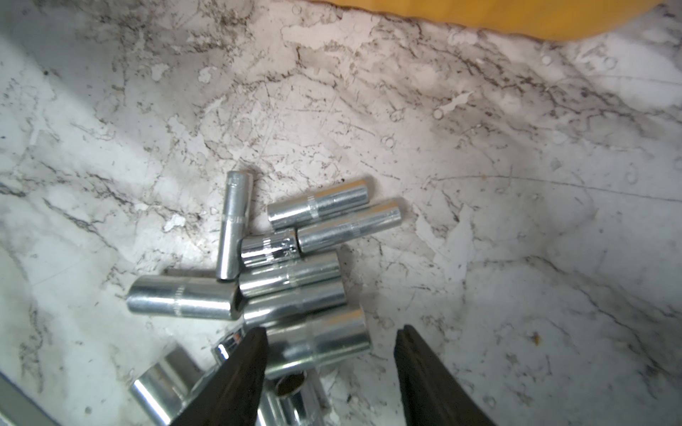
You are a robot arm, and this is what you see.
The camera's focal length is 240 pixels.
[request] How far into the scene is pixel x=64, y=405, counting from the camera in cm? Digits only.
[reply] 12.2
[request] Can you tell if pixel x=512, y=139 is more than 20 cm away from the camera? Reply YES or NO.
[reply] NO
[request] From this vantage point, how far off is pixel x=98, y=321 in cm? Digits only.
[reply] 12.3
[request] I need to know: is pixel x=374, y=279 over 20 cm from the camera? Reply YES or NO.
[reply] NO
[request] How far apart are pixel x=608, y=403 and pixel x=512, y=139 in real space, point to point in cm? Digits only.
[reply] 12.3
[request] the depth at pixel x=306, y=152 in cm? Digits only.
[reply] 12.1
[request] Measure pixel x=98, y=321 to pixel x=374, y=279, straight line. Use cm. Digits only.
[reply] 14.3
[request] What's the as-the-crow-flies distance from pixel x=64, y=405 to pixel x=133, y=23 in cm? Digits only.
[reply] 18.9
